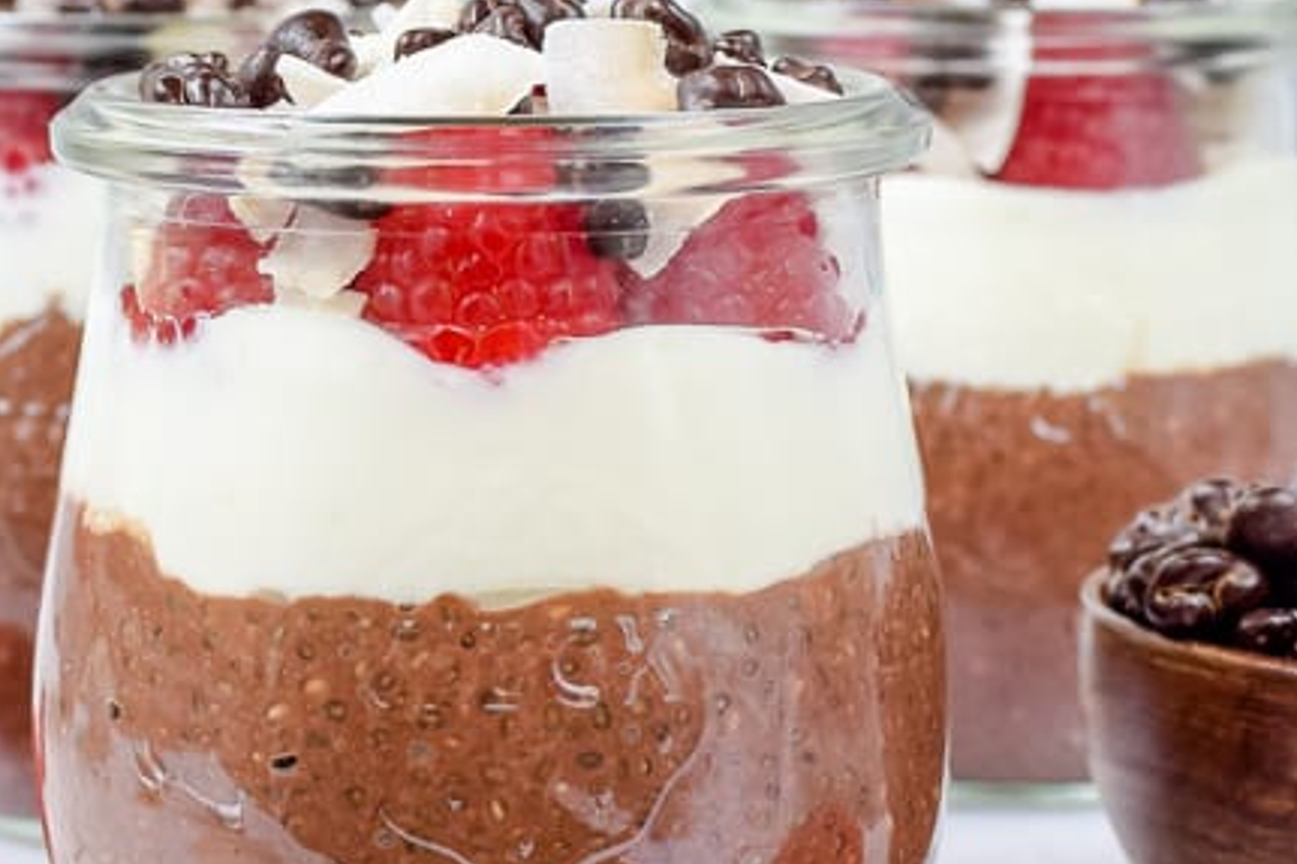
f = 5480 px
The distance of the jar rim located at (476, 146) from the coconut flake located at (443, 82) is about 0.9 centimetres.
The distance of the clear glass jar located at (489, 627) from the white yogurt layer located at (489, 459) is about 1.3 centimetres.
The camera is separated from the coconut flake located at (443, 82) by 41.2 centimetres.
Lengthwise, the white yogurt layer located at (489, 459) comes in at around 6.4 centimetres.
